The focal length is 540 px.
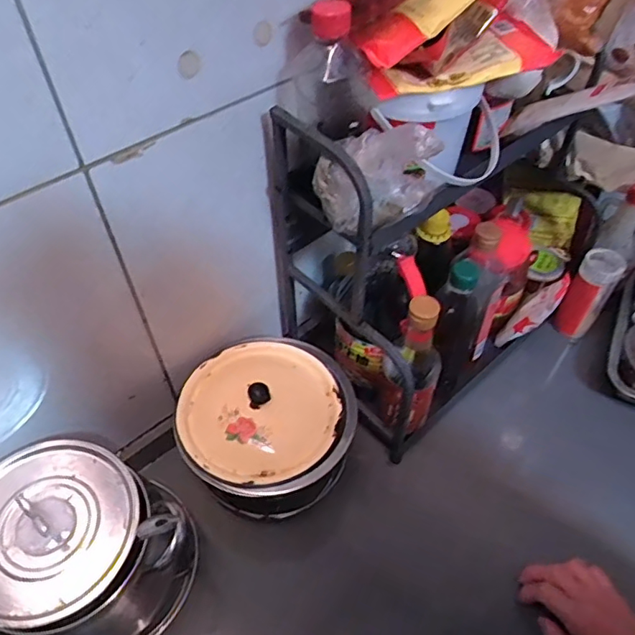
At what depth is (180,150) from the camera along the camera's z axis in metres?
0.575

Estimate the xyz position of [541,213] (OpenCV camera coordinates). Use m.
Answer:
(0.337, -0.156, 0.818)

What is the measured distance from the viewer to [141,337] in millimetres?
593

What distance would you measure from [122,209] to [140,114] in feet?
0.688

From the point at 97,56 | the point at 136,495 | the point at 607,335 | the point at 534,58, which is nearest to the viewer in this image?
the point at 97,56

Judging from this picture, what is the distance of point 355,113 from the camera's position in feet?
1.699

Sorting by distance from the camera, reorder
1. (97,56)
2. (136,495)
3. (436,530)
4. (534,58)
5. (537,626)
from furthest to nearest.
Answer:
(436,530) > (537,626) > (136,495) > (534,58) > (97,56)

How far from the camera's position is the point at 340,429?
610mm

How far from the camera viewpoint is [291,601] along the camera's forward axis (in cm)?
63.3

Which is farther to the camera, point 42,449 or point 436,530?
point 436,530

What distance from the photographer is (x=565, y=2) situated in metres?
0.561

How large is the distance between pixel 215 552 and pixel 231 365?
8.78 inches

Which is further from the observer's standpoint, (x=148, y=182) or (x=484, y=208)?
(x=484, y=208)

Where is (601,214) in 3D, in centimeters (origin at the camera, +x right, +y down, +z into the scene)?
(39.9, -14.5, 76.2)

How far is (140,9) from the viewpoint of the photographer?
40.0 cm

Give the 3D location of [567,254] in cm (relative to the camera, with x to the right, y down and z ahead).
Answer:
(37.9, -9.5, 82.0)

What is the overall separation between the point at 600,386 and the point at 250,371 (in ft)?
1.593

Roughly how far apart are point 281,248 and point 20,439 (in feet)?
1.126

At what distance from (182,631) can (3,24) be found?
0.581m

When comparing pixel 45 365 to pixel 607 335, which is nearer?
pixel 45 365

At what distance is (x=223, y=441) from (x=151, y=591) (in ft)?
0.595

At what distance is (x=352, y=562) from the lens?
0.667 m

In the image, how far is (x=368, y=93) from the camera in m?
0.487
